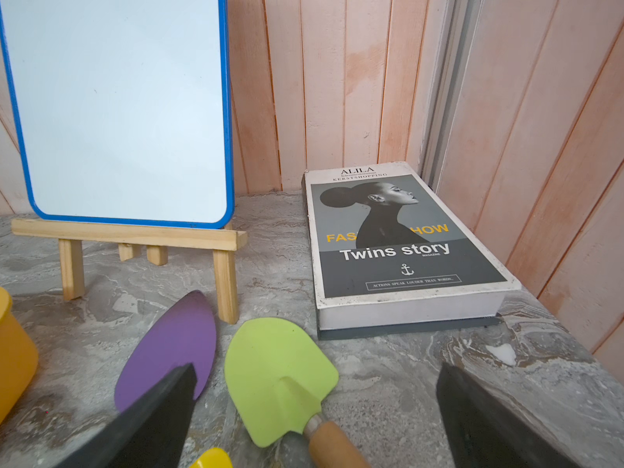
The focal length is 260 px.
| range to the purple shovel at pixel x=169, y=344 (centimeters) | 23 |
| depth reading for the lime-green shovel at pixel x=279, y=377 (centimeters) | 21 |
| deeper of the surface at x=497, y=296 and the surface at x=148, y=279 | surface at x=148, y=279 |
